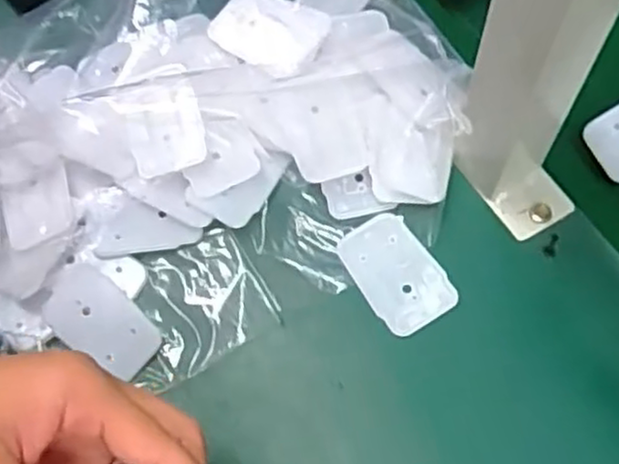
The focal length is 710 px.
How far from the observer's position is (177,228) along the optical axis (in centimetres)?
42.8

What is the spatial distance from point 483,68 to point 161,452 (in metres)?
0.240

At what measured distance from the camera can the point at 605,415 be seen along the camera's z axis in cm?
37.0

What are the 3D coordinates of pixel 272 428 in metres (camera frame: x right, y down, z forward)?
(-0.021, 0.107, 0.383)

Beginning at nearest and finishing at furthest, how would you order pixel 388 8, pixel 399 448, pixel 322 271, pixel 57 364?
pixel 57 364 → pixel 399 448 → pixel 322 271 → pixel 388 8

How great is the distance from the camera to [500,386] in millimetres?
381

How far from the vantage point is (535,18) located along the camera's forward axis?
1.054 feet

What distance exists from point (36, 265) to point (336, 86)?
0.209 m

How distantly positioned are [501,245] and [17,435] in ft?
0.935

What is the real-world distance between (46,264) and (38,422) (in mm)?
185

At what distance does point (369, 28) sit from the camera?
17.91 inches

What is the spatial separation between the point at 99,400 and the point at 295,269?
188mm

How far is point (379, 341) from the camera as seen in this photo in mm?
400

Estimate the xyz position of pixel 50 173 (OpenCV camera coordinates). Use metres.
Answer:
(-0.159, -0.036, 0.427)

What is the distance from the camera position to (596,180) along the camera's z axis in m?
0.433

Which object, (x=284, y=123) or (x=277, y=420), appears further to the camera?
(x=284, y=123)

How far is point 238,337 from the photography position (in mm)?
400

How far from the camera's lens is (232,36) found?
0.451 m

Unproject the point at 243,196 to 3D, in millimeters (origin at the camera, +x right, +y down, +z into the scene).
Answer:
(-40, -21, 428)

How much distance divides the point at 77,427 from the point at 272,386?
16.1 centimetres

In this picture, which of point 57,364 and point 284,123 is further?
point 284,123

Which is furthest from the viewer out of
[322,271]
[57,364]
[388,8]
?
[388,8]

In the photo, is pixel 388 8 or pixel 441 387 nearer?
pixel 441 387
